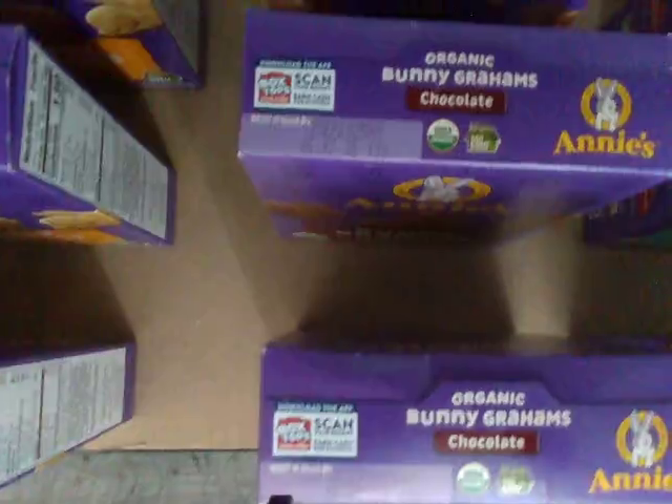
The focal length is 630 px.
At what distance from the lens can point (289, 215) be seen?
292mm

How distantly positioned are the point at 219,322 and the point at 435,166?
0.750 feet

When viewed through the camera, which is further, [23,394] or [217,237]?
[217,237]

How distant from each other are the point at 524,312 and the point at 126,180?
9.61 inches

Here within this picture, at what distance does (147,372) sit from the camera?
38.5cm

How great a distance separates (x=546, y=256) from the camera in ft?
1.300

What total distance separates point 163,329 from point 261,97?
230 millimetres

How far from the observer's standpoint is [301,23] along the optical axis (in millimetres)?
196

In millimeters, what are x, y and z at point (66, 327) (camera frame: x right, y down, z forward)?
(-169, 38, 386)

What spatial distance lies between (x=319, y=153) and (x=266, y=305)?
209mm

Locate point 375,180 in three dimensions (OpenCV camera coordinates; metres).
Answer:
(0.010, -0.029, 0.216)

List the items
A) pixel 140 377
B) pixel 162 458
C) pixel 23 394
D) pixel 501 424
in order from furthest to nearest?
pixel 162 458
pixel 140 377
pixel 23 394
pixel 501 424

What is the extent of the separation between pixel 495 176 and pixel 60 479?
0.388 meters

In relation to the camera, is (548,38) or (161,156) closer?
(548,38)

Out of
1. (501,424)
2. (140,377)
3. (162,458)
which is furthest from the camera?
(162,458)

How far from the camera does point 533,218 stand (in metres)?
0.272

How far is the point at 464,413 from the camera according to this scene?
0.184 meters

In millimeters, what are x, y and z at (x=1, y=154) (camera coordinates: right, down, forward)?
(-105, -33, 195)

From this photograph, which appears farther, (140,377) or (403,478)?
(140,377)

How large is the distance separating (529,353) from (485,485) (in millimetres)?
42

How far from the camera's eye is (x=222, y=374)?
1.269 feet

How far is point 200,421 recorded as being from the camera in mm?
384

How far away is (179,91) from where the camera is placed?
401mm
